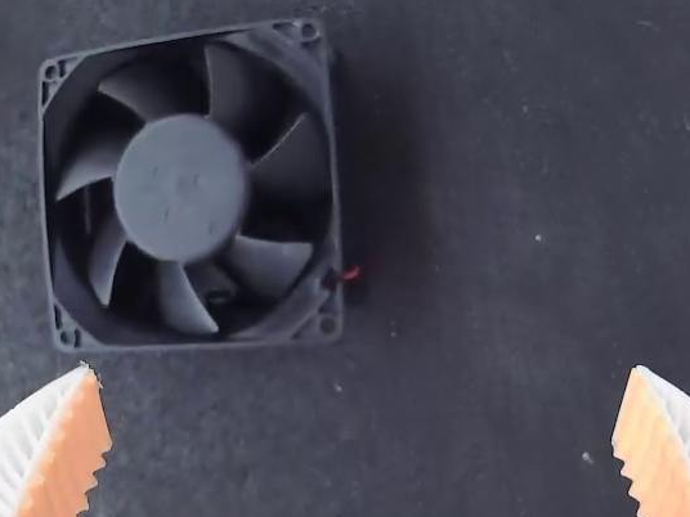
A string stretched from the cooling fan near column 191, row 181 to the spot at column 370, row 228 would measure 0.06 m.
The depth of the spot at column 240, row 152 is 0.20 m.
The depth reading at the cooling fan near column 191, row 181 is 0.20 m.
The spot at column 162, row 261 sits 0.21 m from the camera.
